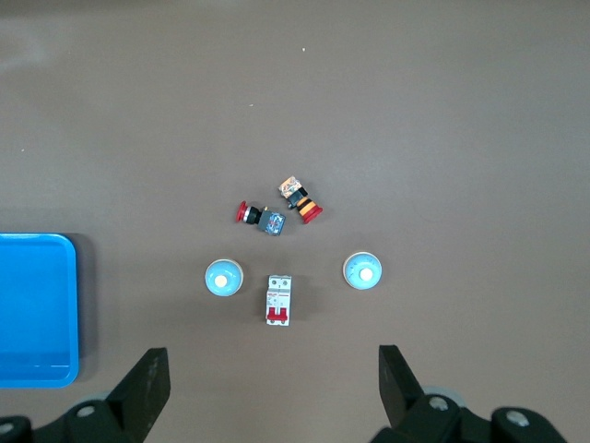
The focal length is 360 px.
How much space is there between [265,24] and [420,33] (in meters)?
0.261

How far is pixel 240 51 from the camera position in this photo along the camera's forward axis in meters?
0.598

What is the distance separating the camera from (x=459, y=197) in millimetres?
602

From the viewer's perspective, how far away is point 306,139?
603mm

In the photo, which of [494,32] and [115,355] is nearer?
[494,32]

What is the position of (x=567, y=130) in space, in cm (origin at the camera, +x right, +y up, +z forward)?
(45.3, 15.5, 59.3)

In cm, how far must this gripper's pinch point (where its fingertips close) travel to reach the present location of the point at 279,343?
48.2

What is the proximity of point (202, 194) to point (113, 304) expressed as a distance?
250 millimetres

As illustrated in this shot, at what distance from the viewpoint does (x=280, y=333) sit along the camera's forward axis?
2.034ft

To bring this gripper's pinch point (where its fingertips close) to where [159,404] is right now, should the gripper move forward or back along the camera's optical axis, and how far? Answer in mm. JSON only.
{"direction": "back", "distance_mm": 23}

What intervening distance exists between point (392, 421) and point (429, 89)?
0.585m

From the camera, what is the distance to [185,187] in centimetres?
61.1

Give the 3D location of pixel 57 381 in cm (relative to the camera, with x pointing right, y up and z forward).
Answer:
(-40.8, -27.0, 60.2)

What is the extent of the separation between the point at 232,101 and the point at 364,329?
45.0 cm

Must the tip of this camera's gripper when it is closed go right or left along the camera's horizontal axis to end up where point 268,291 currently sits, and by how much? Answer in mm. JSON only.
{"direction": "left", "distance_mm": 34}

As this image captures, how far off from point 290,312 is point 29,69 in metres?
0.613

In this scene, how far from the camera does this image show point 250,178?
608mm

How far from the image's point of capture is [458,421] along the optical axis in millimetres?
98

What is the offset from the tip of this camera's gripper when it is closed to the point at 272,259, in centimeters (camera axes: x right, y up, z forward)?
(-3.2, -0.4, 45.1)

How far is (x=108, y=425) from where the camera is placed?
0.318 ft

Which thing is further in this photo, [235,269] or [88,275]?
[88,275]

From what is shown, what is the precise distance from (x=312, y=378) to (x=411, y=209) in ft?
1.120

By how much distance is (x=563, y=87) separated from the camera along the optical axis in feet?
1.934

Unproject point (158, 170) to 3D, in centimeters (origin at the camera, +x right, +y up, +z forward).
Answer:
(-23.9, 9.0, 61.0)
